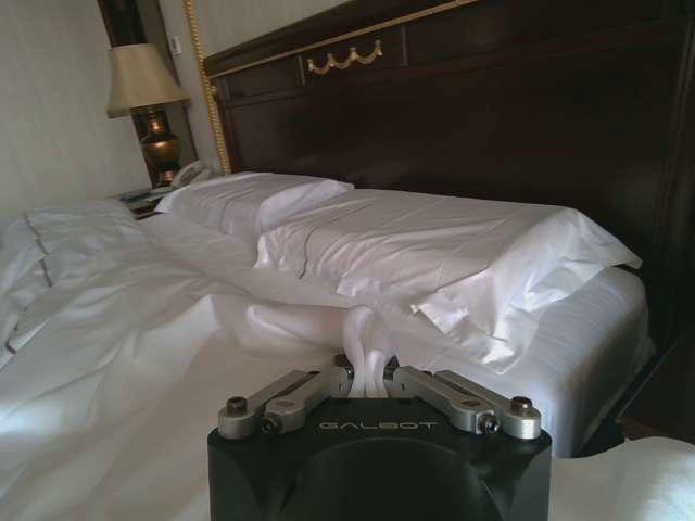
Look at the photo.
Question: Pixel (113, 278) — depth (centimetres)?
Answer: 71.6

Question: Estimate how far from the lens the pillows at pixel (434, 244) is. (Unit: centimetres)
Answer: 76.7

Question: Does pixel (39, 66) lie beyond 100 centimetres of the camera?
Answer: Yes

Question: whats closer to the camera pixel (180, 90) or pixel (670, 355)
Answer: pixel (670, 355)

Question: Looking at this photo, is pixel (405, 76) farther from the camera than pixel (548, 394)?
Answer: Yes

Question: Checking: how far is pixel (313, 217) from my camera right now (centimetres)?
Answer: 106.7

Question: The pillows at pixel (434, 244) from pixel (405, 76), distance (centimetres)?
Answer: 59.8

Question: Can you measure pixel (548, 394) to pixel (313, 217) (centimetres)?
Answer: 68.0

